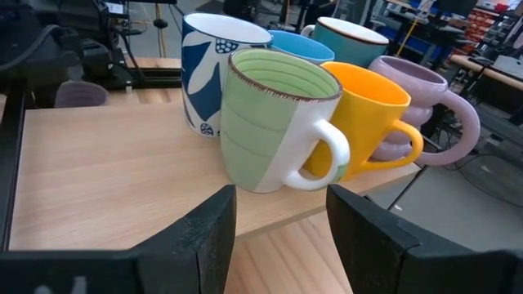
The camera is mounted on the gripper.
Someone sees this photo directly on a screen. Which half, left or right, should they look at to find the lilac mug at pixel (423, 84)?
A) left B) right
B
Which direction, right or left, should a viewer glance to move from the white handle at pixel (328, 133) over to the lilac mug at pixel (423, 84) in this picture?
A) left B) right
B
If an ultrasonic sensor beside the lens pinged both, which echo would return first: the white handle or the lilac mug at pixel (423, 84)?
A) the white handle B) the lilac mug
A
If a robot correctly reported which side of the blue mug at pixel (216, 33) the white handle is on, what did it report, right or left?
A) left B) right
B
